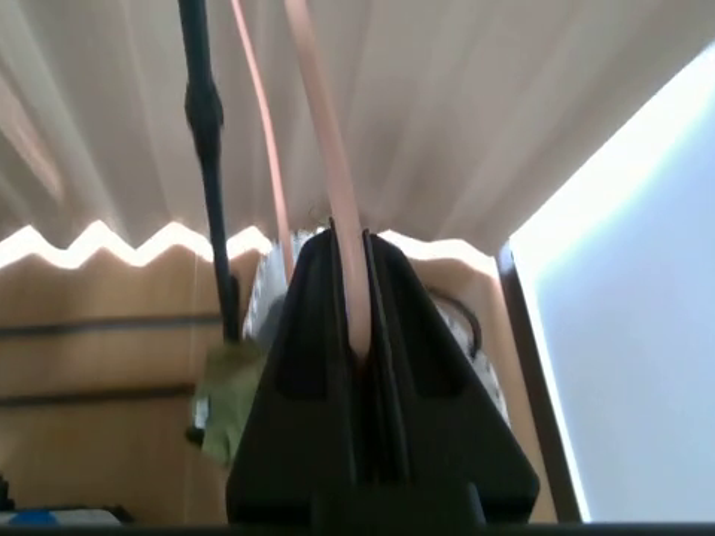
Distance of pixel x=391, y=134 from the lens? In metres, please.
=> 0.899 meters
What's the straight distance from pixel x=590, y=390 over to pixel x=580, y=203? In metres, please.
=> 0.381 meters
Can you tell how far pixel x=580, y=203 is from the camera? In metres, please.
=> 0.997 meters
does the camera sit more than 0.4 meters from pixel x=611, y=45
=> yes
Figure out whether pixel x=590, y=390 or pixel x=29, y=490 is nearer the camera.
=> pixel x=29, y=490
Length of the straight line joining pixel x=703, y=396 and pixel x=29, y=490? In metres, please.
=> 1.191 meters
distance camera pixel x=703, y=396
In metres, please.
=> 0.813 meters
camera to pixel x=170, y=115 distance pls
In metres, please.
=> 0.736 meters
